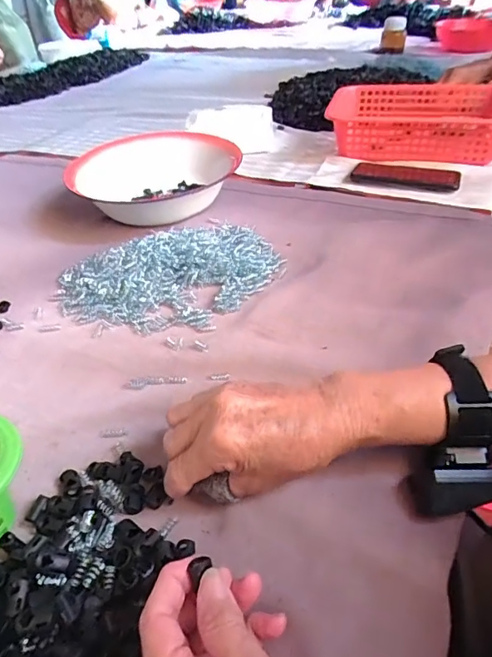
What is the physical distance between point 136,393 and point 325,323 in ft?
0.65

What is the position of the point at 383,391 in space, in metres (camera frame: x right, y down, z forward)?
(0.091, 0.041, 0.306)

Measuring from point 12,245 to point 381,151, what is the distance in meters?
0.63

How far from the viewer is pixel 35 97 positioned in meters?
1.50

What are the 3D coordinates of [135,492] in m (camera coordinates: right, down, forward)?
(-0.082, 0.121, 0.341)

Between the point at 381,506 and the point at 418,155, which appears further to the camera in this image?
the point at 418,155

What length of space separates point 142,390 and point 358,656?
261mm

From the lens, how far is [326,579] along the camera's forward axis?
11.09 inches

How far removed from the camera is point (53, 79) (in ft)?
5.17

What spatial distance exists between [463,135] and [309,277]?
0.45m

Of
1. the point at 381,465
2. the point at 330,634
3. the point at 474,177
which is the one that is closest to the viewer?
the point at 330,634

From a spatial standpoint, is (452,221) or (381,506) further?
(452,221)

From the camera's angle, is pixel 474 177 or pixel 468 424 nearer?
pixel 468 424

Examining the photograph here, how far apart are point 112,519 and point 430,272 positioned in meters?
0.42

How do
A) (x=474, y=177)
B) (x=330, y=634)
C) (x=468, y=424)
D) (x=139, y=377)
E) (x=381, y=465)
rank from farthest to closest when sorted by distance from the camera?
(x=474, y=177)
(x=139, y=377)
(x=381, y=465)
(x=468, y=424)
(x=330, y=634)

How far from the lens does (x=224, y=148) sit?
2.448 ft

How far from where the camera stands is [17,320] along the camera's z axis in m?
0.52

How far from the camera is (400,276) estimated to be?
0.53 meters

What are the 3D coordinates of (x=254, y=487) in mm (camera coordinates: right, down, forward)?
(6, 105, 306)

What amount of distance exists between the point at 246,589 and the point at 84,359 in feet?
0.93

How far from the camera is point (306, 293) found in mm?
519

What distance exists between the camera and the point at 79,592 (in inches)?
11.17

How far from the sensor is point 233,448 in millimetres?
279
